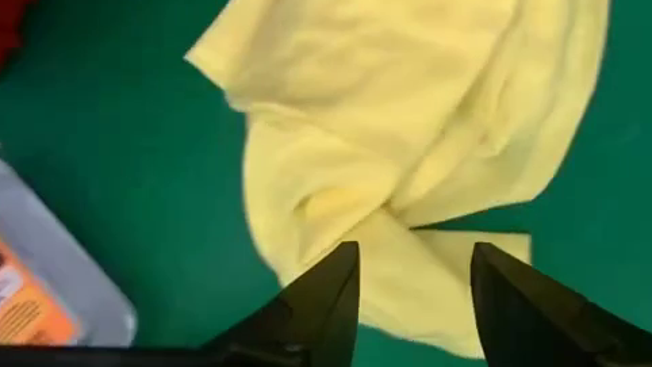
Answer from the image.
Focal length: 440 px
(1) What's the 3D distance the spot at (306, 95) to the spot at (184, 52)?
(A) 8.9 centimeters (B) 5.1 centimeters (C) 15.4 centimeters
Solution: A
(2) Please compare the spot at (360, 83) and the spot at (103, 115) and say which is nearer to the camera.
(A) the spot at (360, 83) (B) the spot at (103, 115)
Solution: A
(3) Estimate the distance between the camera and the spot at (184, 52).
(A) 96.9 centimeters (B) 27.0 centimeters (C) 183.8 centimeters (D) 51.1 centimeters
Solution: B
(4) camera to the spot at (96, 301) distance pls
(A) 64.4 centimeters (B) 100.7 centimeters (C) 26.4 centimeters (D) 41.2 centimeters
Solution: C
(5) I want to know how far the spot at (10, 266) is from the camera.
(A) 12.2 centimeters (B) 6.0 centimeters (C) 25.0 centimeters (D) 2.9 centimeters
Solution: C
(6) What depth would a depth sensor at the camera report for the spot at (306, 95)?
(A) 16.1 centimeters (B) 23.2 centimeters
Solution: B
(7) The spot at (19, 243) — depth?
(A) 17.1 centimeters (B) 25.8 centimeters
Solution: B
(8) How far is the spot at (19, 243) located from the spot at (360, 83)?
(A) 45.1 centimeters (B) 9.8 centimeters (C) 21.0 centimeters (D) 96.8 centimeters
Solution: C
